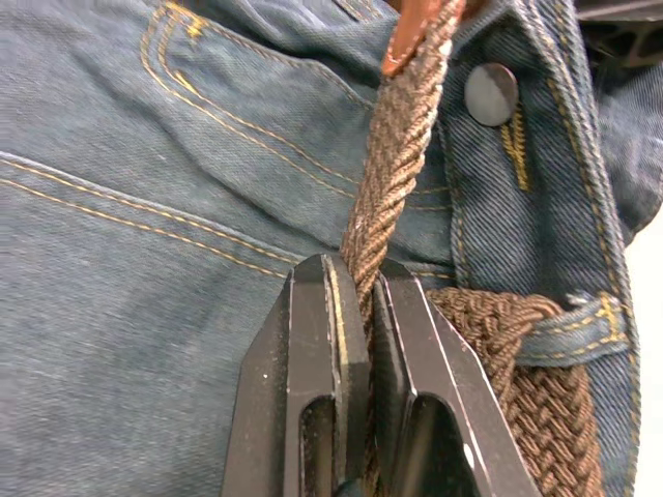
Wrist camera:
[request] Camera distance of the metal button at pixel (491, 87)? Measure in centimetres. Roughly is fine.
[reply] 11 cm or so.
